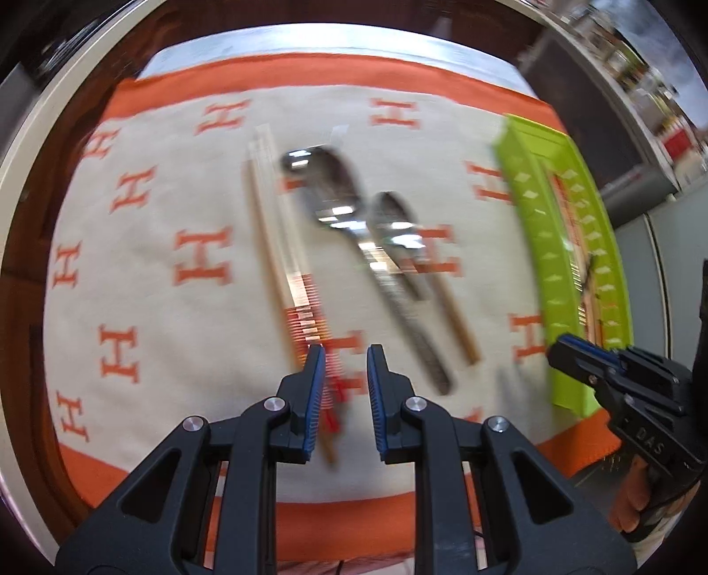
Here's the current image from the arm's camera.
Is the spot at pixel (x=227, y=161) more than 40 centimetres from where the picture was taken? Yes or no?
no
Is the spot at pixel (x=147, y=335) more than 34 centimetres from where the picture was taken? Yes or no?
no
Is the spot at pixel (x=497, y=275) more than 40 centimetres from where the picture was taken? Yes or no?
no
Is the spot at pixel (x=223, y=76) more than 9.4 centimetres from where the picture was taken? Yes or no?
yes
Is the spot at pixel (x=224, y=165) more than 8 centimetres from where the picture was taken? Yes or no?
yes
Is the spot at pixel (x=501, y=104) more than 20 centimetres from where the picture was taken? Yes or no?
yes
